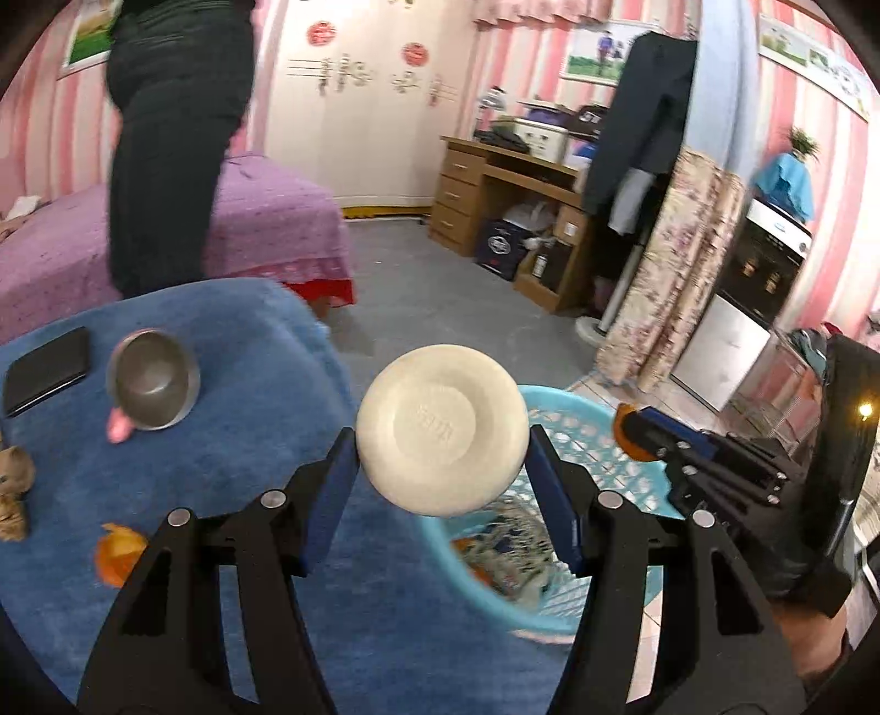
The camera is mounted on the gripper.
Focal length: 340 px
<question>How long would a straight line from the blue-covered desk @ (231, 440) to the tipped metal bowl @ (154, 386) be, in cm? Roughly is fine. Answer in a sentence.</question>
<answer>distance from the blue-covered desk @ (231, 440) to the tipped metal bowl @ (154, 386) is roughly 11 centimetres</answer>
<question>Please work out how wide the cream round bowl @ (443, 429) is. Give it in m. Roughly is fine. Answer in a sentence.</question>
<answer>The cream round bowl @ (443, 429) has a width of 0.06 metres.</answer>
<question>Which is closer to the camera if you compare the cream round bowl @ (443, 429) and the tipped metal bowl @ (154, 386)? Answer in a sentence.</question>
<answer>Measured from the camera, the closer of the cream round bowl @ (443, 429) and the tipped metal bowl @ (154, 386) is the cream round bowl.</answer>
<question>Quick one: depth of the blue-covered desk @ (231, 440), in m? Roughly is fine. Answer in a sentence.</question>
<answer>Along the camera's viewing axis, the blue-covered desk @ (231, 440) is 0.21 metres out.</answer>
